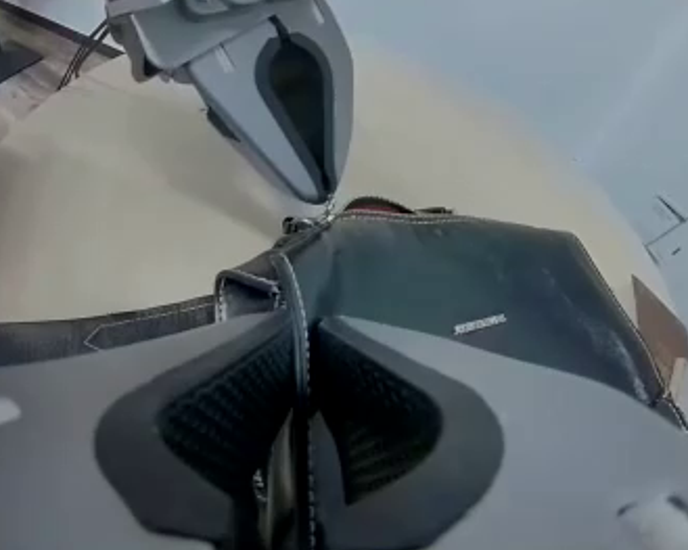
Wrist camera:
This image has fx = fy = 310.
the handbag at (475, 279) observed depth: 171 millimetres.
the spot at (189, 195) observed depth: 246 millimetres.
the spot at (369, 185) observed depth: 331 millimetres.
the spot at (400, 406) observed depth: 81 millimetres.
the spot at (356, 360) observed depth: 95 millimetres.
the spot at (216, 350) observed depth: 87 millimetres.
